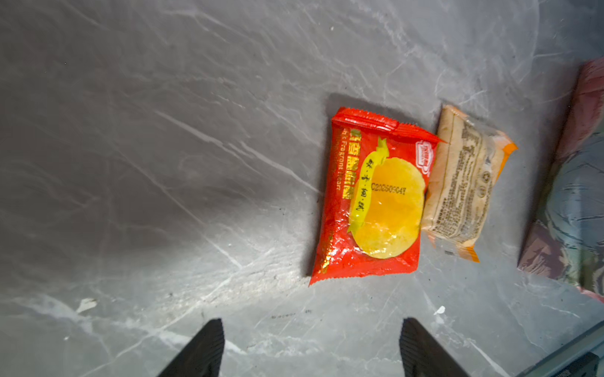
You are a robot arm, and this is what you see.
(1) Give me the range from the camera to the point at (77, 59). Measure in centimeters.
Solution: 11 cm
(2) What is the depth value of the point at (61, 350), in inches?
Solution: 5 in
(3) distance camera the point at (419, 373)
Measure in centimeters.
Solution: 8 cm
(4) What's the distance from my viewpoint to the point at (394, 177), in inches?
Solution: 6 in
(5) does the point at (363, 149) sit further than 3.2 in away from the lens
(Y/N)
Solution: Y
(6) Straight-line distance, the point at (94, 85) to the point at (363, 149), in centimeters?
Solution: 13 cm
